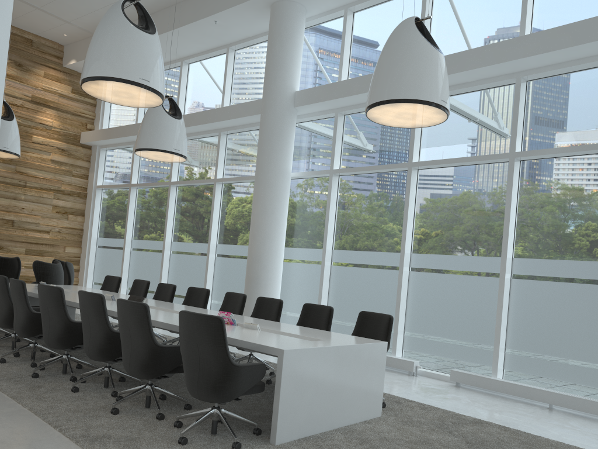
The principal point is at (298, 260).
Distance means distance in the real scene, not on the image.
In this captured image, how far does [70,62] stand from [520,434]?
528 inches

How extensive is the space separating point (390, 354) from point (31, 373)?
508 cm

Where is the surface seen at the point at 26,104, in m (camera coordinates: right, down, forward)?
(-6.83, -3.91, 12.99)

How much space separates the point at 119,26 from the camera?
5310mm

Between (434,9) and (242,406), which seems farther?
(434,9)

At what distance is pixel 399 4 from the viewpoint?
8.62 metres

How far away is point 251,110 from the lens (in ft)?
33.0

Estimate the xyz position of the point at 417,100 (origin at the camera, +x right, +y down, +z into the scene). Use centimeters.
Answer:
(116, -156, 506)

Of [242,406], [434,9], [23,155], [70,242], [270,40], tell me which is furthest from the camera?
[70,242]

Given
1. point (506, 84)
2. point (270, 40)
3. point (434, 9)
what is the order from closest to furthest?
point (506, 84)
point (434, 9)
point (270, 40)

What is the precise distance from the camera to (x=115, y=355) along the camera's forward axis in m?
4.96

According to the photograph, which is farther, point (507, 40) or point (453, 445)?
point (507, 40)

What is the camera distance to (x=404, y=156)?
327 inches

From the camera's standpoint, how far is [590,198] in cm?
635

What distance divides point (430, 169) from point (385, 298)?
2.14 metres

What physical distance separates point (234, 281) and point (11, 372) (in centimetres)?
564

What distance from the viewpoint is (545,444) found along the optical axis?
15.2 feet

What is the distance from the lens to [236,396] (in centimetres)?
386

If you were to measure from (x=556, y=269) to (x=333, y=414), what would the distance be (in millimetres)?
3822

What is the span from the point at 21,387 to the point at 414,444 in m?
3.64

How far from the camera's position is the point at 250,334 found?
467 centimetres

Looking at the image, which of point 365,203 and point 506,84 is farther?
point 365,203

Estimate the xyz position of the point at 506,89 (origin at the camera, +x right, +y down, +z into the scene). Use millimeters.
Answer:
(2891, -2389, 7233)
